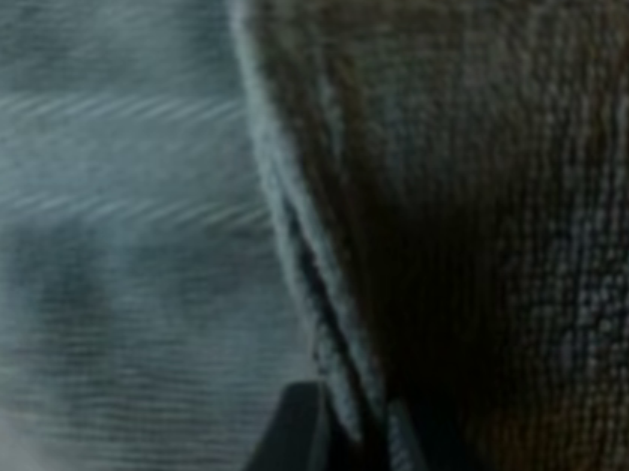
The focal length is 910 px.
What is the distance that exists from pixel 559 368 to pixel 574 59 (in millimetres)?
48

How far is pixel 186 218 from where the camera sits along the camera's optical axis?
15.3cm

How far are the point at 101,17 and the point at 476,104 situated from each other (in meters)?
0.06

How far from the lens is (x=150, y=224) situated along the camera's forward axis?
154mm

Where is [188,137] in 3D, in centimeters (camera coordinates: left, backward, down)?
(2.1, -15.4, -1.7)

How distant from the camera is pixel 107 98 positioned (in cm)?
15.6

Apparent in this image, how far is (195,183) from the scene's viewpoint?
0.505ft

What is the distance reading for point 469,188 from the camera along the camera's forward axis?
14.4 centimetres

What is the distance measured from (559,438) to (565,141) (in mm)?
46

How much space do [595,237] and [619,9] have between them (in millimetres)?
35

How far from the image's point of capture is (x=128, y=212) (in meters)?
0.15

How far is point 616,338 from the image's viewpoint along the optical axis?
0.14 m

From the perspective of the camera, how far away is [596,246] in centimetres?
13.9

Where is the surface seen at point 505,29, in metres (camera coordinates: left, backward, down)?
(-0.030, -0.144, -0.032)

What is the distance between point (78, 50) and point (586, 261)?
0.294 ft

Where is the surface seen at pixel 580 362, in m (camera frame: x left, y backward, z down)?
(-0.041, -0.141, 0.020)

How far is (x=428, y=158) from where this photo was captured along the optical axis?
5.74 inches
